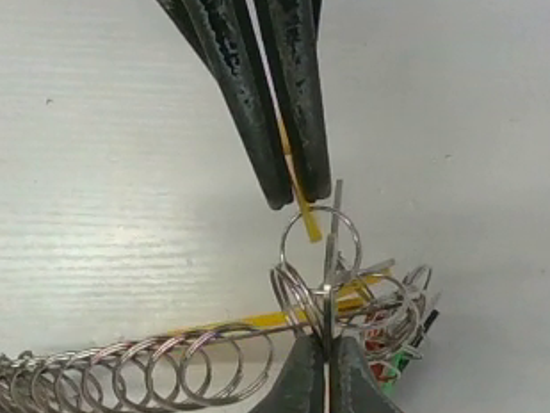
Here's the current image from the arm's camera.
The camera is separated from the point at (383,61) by 11.4 inches.
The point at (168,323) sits 10.1 inches from the camera.
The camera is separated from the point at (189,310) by 10.1 inches.
